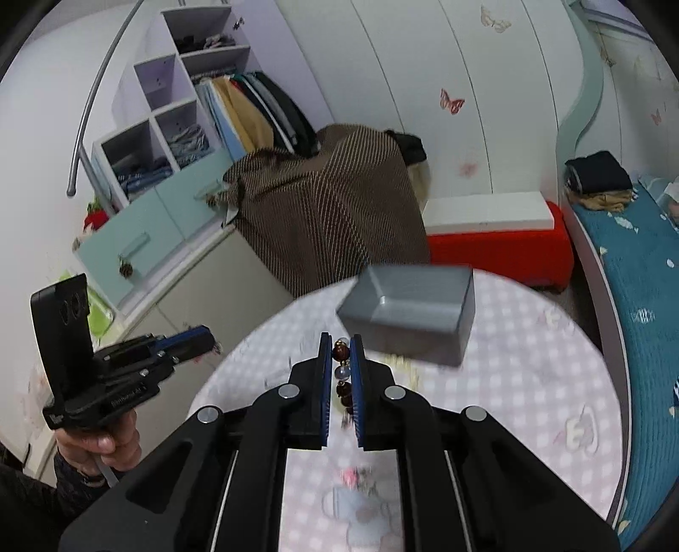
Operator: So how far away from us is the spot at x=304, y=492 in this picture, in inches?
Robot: Somewhere near 7.8 in.
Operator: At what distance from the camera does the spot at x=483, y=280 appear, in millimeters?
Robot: About 334 mm from the camera.
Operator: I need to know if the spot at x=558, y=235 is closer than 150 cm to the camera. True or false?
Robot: True.
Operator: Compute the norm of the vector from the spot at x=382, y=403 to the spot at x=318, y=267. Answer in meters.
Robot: The distance is about 0.831 m.
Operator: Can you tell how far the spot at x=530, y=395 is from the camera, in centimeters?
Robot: 18.8 cm from the camera.
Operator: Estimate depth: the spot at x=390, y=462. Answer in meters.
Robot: Depth: 0.202 m.
